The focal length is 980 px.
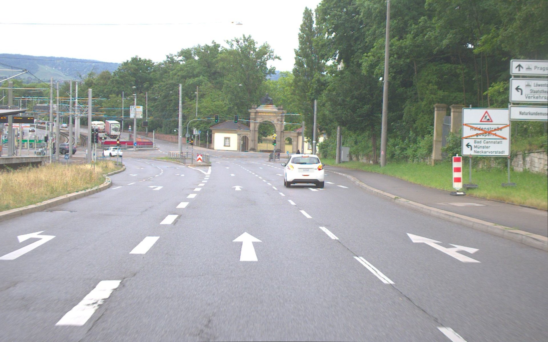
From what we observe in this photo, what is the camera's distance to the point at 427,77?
72446 millimetres

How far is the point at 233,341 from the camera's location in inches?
313

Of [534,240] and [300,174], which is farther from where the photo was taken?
[300,174]

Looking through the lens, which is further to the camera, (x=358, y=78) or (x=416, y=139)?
(x=358, y=78)

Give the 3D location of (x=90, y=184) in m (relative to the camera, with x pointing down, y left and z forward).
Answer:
(0.66, 6.95, 37.32)

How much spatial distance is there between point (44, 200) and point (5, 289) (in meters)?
16.7

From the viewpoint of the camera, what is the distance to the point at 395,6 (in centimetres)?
7230

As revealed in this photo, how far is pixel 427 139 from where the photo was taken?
6840cm

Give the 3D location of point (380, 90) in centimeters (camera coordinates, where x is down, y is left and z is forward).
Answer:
(-618, -870, 7878)

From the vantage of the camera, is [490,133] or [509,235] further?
[490,133]

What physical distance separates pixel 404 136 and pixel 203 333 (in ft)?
236

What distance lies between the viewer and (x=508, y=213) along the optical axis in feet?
76.8

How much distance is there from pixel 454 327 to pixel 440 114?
6221 cm

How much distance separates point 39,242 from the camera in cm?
1623

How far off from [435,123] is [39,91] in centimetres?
2764

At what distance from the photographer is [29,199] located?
27337mm

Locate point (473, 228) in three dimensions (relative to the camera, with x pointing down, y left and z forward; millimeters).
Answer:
(1279, -4213, 20425)

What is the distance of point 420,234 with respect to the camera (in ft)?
61.8

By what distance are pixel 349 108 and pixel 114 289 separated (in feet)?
221

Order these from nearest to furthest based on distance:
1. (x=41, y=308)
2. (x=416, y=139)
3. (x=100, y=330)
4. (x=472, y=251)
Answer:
(x=100, y=330) → (x=41, y=308) → (x=472, y=251) → (x=416, y=139)

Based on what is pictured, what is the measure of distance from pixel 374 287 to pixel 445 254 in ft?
14.3

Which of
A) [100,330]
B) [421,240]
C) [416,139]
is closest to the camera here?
[100,330]

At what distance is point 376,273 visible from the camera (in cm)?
1275
